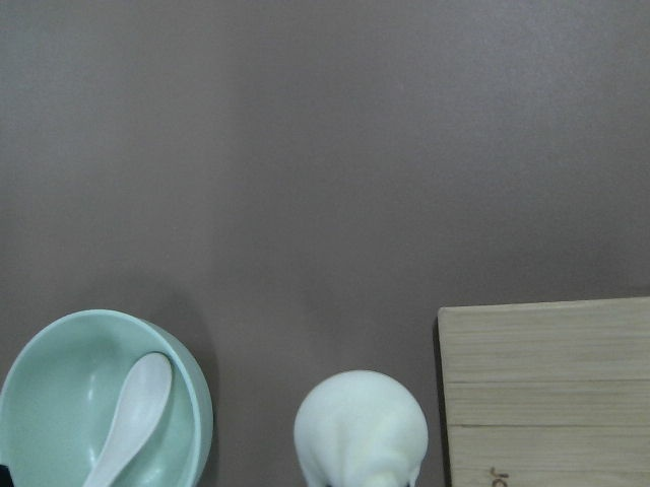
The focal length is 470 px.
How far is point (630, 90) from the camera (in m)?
0.278
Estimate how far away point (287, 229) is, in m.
0.314
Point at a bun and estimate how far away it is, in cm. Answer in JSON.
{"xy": [361, 425], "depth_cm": 14.2}
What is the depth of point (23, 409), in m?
0.291
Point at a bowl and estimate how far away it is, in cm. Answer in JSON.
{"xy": [55, 355], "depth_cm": 29.6}
